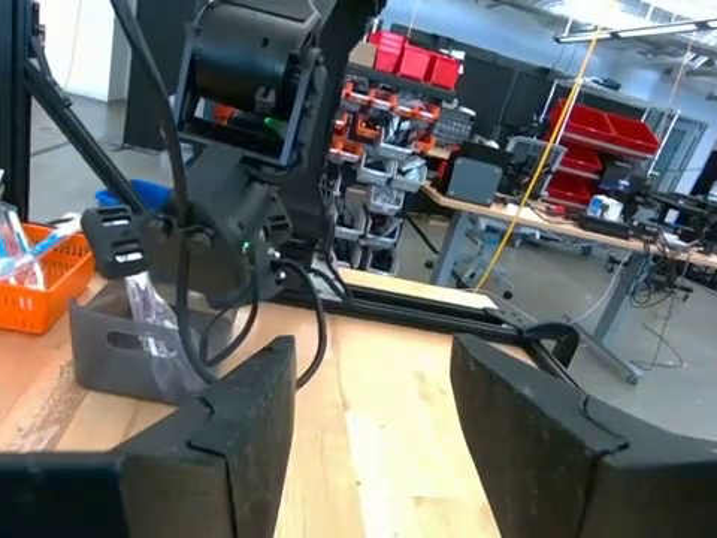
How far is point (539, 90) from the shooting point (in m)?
4.938

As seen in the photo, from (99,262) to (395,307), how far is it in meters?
0.453

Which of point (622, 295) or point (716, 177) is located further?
point (716, 177)

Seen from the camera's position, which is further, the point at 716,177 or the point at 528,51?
the point at 528,51

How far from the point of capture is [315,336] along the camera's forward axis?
603 millimetres

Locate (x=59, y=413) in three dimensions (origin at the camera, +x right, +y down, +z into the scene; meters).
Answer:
(-0.243, 0.117, 0.371)

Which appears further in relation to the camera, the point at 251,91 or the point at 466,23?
the point at 466,23

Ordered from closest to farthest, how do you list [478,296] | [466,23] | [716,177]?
1. [478,296]
2. [716,177]
3. [466,23]

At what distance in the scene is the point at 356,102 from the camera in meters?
2.195

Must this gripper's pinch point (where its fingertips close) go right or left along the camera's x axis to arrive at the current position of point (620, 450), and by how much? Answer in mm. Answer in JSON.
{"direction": "right", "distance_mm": 28}

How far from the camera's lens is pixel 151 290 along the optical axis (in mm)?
443

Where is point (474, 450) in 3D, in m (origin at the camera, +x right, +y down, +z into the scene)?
(0.022, 0.035, 0.094)

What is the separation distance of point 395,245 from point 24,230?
1975mm

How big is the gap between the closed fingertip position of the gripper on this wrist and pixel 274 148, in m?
0.213

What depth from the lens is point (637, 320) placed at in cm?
375.9

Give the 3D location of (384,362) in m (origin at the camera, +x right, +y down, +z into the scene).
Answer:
(0.031, 0.114, 0.591)

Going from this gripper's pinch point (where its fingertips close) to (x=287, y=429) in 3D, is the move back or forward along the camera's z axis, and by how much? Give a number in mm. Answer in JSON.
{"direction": "back", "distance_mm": 19}

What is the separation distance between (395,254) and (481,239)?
1332 mm

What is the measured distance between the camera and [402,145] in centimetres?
225.1

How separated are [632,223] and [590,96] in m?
2.955

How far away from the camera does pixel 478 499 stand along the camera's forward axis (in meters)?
0.417

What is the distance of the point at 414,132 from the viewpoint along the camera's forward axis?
7.414 ft

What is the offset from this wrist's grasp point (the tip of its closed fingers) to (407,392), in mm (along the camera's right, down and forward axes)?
(50, 119, 436)

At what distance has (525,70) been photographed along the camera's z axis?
4.881m

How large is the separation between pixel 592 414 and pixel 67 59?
5.718 m

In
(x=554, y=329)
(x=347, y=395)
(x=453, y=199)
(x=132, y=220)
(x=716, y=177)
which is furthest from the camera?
(x=716, y=177)

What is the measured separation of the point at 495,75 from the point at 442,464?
16.643 ft
